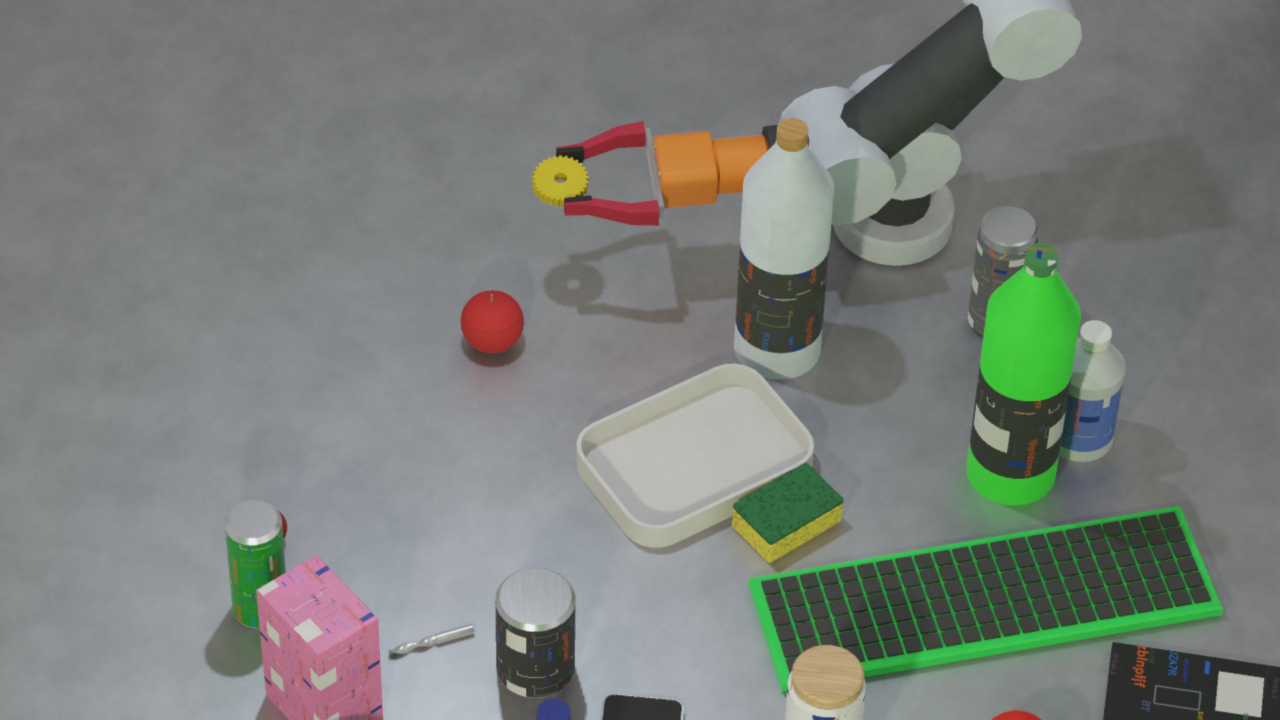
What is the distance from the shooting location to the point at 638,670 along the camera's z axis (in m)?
3.587

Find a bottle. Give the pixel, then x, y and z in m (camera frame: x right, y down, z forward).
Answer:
(1023, 382), at (0.362, 0.021, 3.596)

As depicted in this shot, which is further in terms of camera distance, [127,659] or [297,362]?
[297,362]

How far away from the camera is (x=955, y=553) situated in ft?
12.029

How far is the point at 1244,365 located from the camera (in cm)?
385.8

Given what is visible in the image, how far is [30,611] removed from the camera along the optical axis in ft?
11.872

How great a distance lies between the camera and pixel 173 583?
364.5cm

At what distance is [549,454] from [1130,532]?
573 millimetres

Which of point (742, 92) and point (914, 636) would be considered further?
point (742, 92)

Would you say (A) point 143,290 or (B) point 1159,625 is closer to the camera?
(B) point 1159,625

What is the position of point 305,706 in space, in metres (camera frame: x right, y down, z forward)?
(-0.306, 0.317, 3.484)

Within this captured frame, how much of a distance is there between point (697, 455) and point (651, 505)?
0.079 m

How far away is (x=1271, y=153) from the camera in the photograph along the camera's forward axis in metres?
4.061

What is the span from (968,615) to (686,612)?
0.268 meters

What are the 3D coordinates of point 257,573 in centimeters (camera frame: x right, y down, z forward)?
(-35.5, 19.8, 354.3)

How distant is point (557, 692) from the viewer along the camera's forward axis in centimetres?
356.2

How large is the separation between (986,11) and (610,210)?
419mm

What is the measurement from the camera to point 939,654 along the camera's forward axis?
11.774 feet
